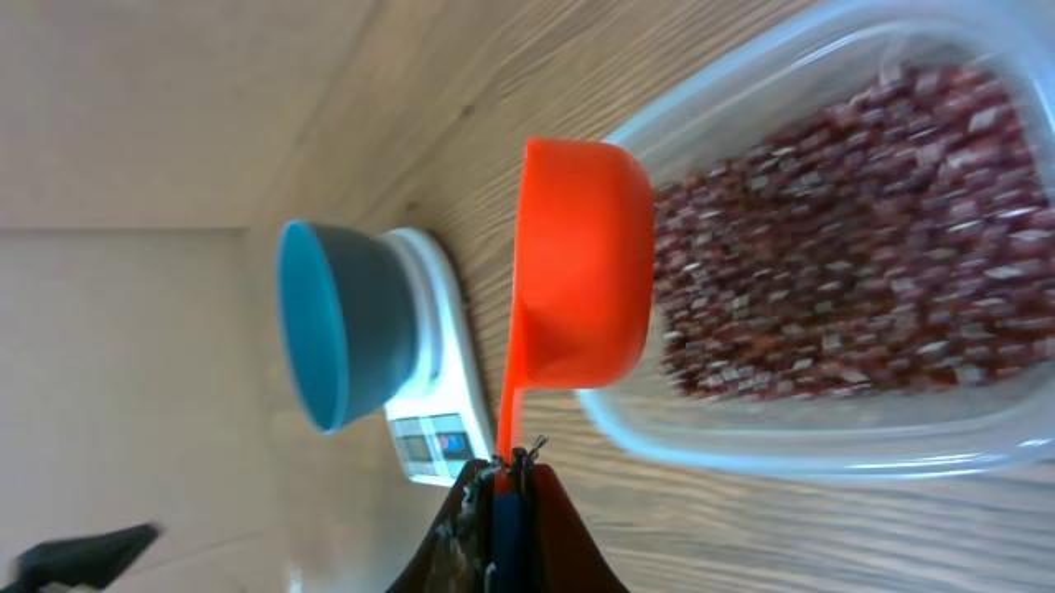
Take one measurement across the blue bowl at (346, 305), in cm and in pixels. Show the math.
True size ≈ 13.6 cm
Edges: (332, 228), (363, 415)
Apparent size = √((363 − 332)² + (415 − 228)²) = 190 px
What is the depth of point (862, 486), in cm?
20.2
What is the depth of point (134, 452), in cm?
95.9
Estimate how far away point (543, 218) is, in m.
0.11
